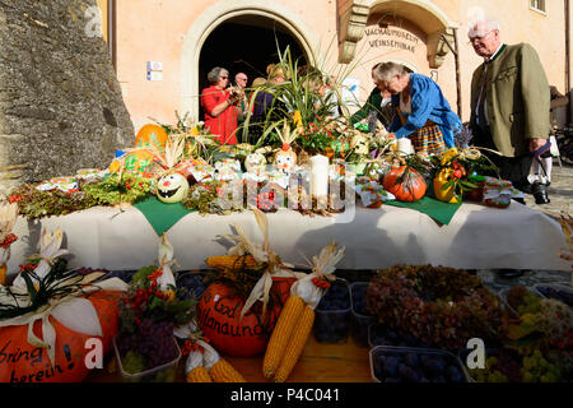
### Does the bunch of purple grapes at (150, 342) fit in 20cm of space side to side? Write 1 for yes and 0 for no.
1

### What distance is the dried corn cob at (282, 334) from the camera at (cm)? Use a full sentence.
The image puts the dried corn cob at (282, 334) at a depth of 82.1cm.

### The dried corn cob at (282, 334) width (cm)? Use a full sentence.
The dried corn cob at (282, 334) is approximately 3.9cm in width.

### nearer the camera? the plastic crate of grapes at (415, 365) or the corn husk at (261, 259)
Use a full sentence.
From the camera's viewpoint, the closer of the plastic crate of grapes at (415, 365) and the corn husk at (261, 259) is the plastic crate of grapes.

### Estimate the large orange pumpkin at (229, 323)'s real width, not how big it looks in the image. (Unit: cm) Use a full sentence.
Side to side, the width of the large orange pumpkin at (229, 323) is about 19.2cm.

### I'd like the real length of the dried corn cob at (282, 334), please. (Unit: cm) Use a full sentence.
At its longest, the dried corn cob at (282, 334) measures roughly 18.6cm.

